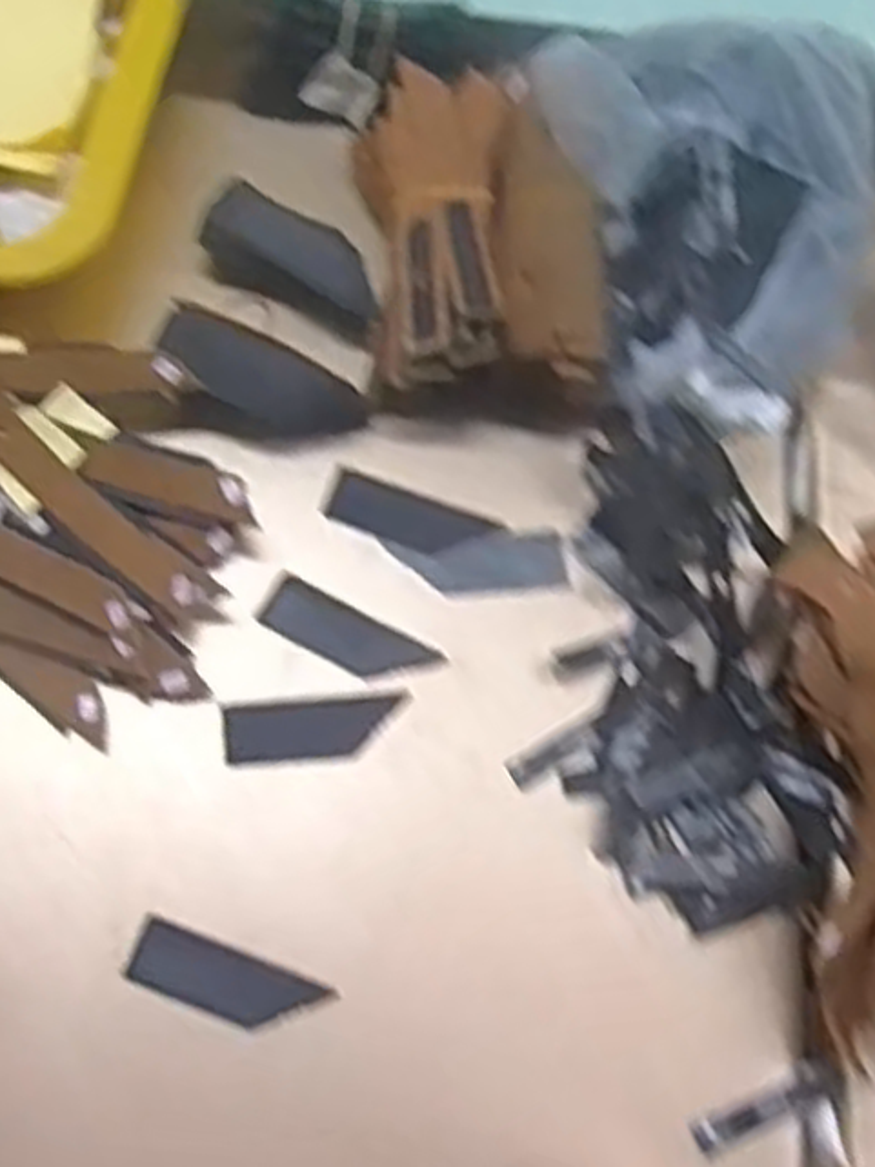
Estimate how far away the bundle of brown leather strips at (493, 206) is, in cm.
49.3
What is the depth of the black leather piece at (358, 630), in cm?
46.3
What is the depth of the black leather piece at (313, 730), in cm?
44.8
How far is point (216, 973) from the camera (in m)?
0.42
